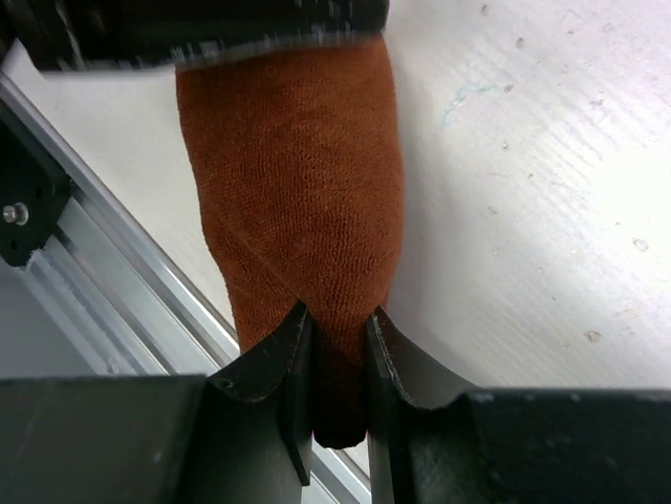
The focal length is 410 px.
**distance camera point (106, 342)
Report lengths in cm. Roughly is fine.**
24 centimetres

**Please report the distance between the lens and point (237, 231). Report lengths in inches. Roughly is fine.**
5 inches

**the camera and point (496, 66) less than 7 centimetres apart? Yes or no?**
No

